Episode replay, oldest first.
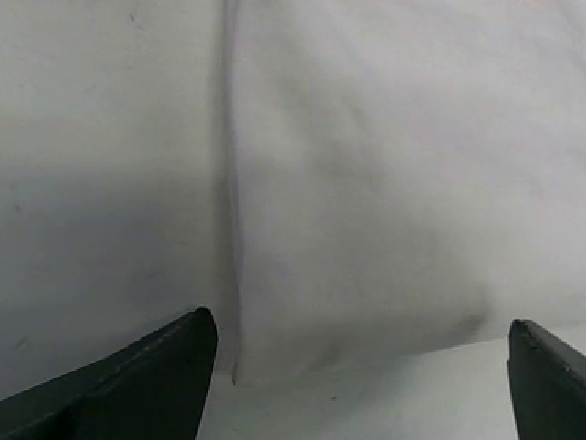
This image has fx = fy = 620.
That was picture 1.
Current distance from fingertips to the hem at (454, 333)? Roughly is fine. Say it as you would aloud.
three centimetres

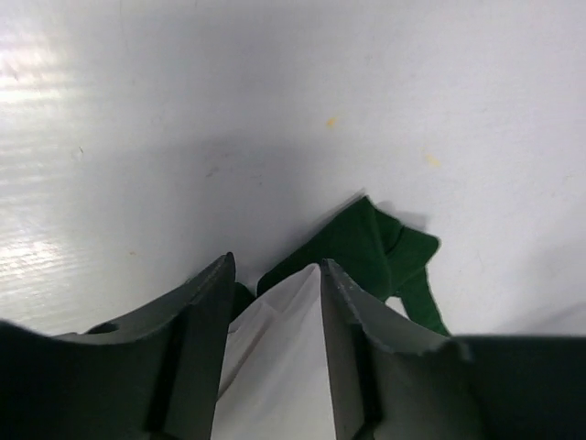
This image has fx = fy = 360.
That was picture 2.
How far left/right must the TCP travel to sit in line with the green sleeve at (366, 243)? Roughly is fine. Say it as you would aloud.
four centimetres right

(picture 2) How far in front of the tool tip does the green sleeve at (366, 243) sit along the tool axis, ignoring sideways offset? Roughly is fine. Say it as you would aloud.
three centimetres

